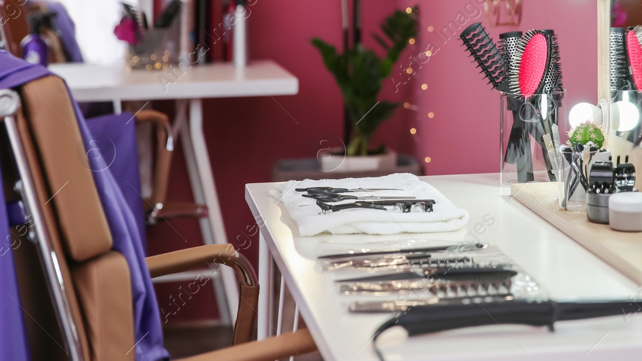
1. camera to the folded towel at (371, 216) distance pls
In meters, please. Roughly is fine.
Depth: 1.7 meters.
